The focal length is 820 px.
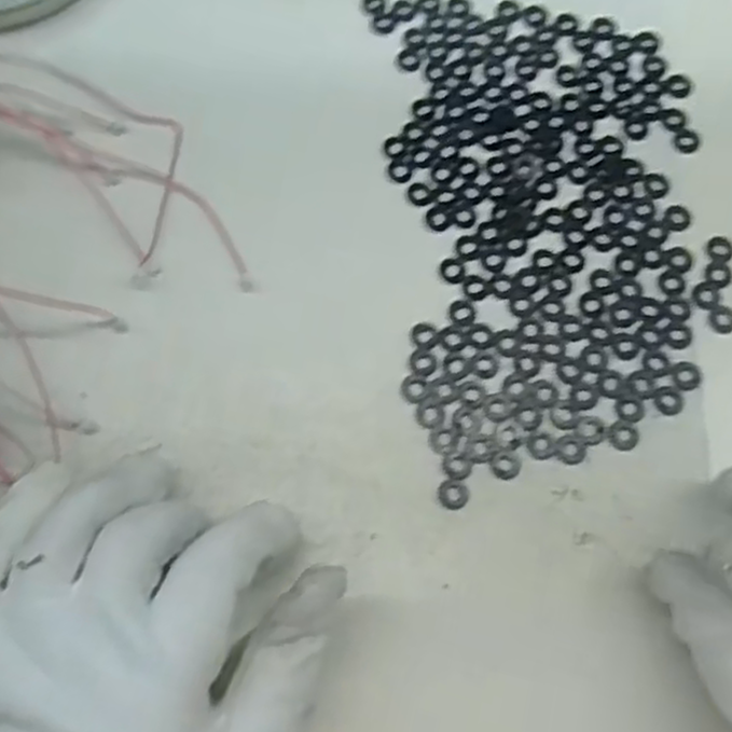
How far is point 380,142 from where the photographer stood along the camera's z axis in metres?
0.324

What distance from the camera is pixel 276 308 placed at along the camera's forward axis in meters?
0.305

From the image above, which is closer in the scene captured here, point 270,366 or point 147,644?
point 147,644

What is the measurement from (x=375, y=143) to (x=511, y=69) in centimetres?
6.6

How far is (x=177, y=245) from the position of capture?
1.013 feet

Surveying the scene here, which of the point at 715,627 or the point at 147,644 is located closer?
the point at 147,644

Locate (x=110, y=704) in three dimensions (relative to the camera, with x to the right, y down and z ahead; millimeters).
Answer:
(-68, 90, 219)

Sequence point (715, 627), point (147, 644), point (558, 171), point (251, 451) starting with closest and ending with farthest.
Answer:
1. point (147, 644)
2. point (715, 627)
3. point (251, 451)
4. point (558, 171)

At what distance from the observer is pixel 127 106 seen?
12.74 inches

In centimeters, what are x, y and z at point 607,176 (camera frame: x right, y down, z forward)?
(9.4, -7.5, 32.2)

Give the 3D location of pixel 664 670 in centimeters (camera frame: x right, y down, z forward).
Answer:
(9.8, 10.0, 28.0)

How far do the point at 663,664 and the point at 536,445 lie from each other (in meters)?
0.082

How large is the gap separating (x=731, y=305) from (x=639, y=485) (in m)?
0.078

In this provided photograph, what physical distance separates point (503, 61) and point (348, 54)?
0.211ft

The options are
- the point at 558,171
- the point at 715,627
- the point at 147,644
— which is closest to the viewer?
the point at 147,644

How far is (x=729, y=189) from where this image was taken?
0.321 m

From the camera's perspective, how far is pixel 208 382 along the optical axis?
11.73 inches

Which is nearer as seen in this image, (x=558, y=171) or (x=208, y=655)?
(x=208, y=655)

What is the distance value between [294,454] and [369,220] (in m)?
0.096

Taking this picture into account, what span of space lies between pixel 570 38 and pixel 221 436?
217mm

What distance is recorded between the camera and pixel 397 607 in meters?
0.279

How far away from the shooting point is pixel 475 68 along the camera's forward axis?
0.334 meters

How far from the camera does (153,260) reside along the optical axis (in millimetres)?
305
